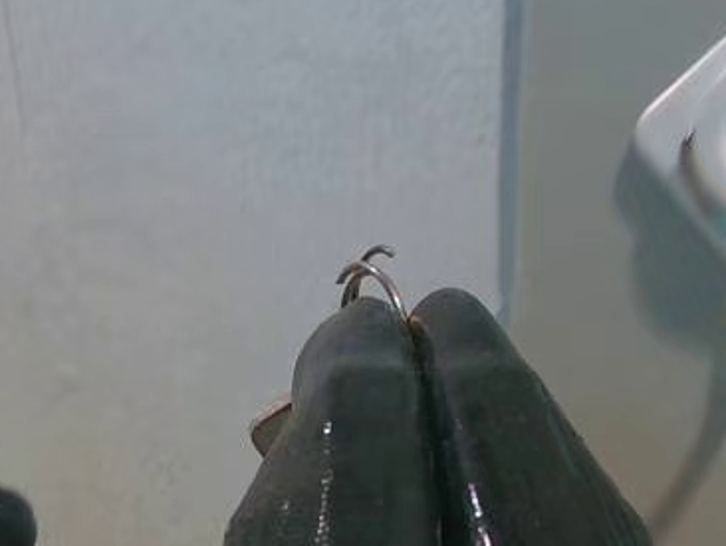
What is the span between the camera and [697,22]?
0.419ft

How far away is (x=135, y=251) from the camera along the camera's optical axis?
240 millimetres

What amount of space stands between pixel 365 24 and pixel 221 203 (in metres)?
0.063

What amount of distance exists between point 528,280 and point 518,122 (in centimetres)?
3.0

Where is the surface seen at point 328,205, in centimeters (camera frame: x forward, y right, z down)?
(18.7, -0.8, -1.6)

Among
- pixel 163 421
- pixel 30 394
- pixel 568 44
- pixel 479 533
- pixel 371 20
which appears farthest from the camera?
pixel 30 394

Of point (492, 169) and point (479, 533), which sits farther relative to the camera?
point (492, 169)

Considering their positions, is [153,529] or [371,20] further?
[153,529]

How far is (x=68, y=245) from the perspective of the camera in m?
0.264

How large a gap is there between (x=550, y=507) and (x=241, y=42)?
168 mm

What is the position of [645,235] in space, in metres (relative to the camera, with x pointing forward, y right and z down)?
(0.134, 0.047, -0.006)

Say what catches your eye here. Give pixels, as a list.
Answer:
- key ring (371, 278)

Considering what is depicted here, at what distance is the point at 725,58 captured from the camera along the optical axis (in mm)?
123

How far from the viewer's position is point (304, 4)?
190mm

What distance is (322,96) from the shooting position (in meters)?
0.187

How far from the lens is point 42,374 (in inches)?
10.94

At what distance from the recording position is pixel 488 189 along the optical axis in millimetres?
158

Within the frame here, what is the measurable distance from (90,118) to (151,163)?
37mm
